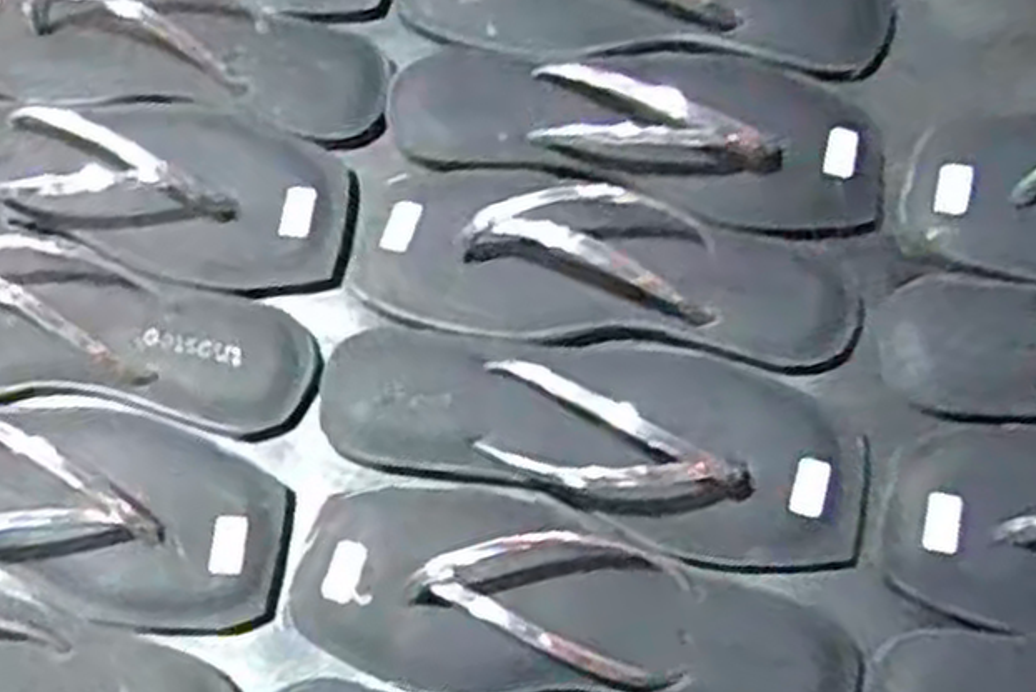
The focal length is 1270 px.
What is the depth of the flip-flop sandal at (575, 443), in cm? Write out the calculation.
Opposite edges: (334, 349), (860, 506)
Physical size ≈ 24.6 cm
Size in pixels = √((860 − 334)² + (506 − 349)²) = 549 px
Depth = focal length × physical size ÷ size in pixels = 1270 × 24.6 ÷ 549 = 56.9 cm
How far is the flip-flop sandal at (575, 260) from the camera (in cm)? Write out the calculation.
Opposite edges: (358, 247), (856, 305)
Physical size ≈ 23.6 cm
Size in pixels = √((856 − 358)² + (305 − 247)²) = 501 px
Depth = focal length × physical size ÷ size in pixels = 1270 × 23.6 ÷ 501 = 59.8 cm
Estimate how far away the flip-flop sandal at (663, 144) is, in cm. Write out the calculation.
Opposite edges: (394, 80), (881, 176)
Physical size ≈ 24.3 cm
Size in pixels = √((881 − 394)² + (176 − 80)²) = 496 px
Depth = focal length × physical size ÷ size in pixels = 1270 × 24.3 ÷ 496 = 62.2 cm
